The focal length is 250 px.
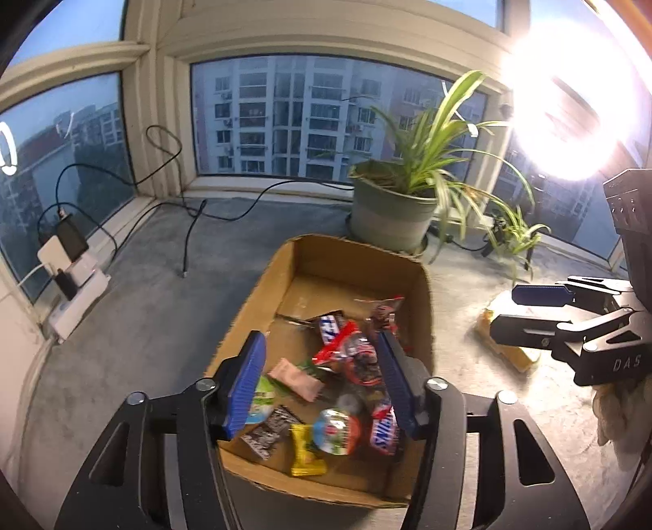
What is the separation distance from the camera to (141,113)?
1.119ft

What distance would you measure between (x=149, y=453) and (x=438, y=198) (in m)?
0.306

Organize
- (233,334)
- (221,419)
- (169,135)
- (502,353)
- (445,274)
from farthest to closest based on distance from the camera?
(169,135)
(445,274)
(502,353)
(233,334)
(221,419)

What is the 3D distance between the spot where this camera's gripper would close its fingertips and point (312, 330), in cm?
14.7

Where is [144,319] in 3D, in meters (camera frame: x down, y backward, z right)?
(0.061, -0.257, -0.224)

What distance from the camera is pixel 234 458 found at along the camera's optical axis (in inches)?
5.95

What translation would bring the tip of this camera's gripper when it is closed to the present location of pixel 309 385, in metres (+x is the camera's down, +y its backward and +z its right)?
(0.072, -0.085, -0.011)

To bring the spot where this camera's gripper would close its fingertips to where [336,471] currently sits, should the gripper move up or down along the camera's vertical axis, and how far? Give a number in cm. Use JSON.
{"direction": "down", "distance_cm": 13.5}

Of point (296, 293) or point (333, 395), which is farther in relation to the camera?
point (296, 293)

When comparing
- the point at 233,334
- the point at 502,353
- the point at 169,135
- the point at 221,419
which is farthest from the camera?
the point at 169,135

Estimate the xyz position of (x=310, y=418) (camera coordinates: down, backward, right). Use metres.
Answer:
(0.132, -0.198, -0.011)

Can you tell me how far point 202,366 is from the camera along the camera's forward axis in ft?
0.748

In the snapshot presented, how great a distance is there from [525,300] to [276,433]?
241 mm

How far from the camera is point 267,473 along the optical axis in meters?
0.143

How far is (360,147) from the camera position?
479mm

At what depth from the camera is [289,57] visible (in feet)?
1.169

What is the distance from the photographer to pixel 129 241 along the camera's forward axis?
36.8cm

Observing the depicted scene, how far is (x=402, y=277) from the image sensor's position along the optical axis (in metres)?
0.303

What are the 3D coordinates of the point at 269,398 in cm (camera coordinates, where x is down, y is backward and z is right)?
(10.7, -19.0, -4.5)

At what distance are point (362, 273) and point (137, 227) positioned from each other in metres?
0.441

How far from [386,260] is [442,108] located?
0.205 metres

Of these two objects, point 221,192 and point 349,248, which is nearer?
point 349,248

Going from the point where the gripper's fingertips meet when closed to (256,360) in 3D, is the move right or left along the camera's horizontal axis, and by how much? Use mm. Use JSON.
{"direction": "left", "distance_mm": 27}

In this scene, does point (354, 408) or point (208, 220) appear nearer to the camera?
point (354, 408)

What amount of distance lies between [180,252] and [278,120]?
12.96 inches

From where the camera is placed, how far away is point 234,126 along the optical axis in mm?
462

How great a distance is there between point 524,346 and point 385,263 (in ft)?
0.678
